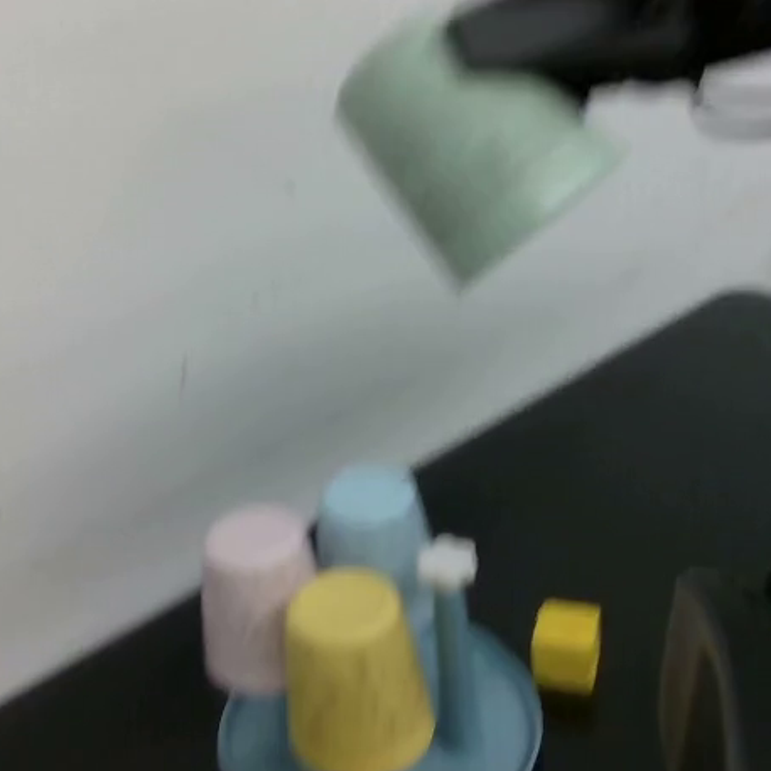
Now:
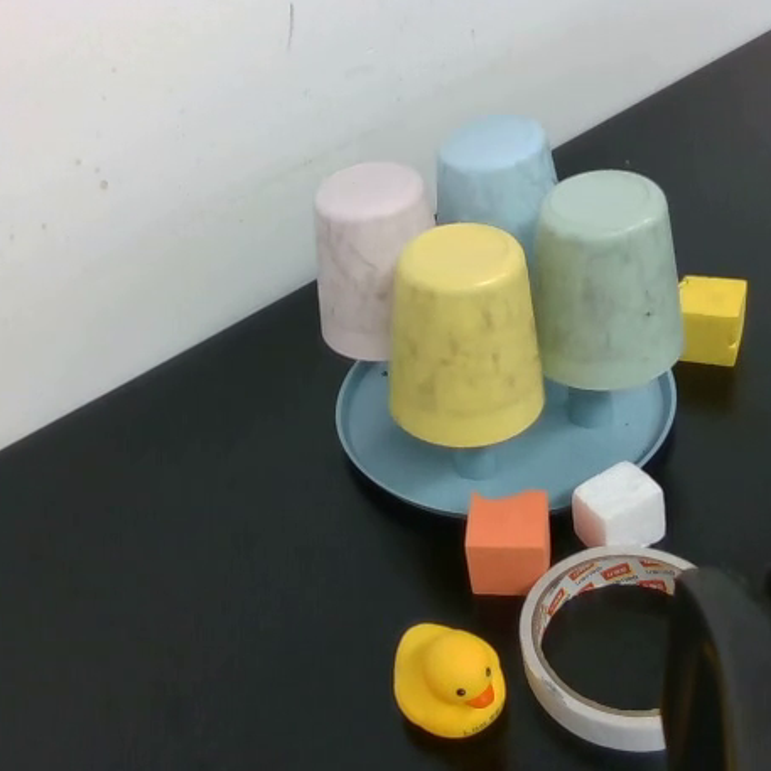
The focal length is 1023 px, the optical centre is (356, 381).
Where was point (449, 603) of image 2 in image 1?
out of view
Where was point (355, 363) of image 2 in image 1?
[237, 684]
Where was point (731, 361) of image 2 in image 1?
[588, 691]
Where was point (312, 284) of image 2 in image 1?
[196, 601]
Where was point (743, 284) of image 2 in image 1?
[596, 612]
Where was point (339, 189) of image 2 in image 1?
[227, 534]
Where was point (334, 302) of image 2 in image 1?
[220, 640]
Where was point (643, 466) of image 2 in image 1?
out of view
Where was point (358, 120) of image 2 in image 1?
[244, 443]
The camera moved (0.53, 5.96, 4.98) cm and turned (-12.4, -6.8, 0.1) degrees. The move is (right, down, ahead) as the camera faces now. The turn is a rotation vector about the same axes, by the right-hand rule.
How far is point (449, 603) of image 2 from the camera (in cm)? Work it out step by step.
Same point in image 1: out of view, so can't triangulate
Depth by eye ≈ 49.1 cm
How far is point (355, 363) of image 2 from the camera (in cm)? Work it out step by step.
Same point in image 1: (237, 684)
Lens distortion: small
Without the rotation = (237, 684) rotated by (12.4, 6.8, -0.1) degrees = (362, 453)
Disparity in y = 453 - 363 = 90 px
Pixels from centre = 453 - 381 = 72 px
Depth = (focal length * move down - pixels from centre * move ahead) / disparity = (1023 * 5.96 - 72 * 4.98) / 90 = (6097.08 - 358.56) / 90 = 5738.52 / 90 = 63.8 cm
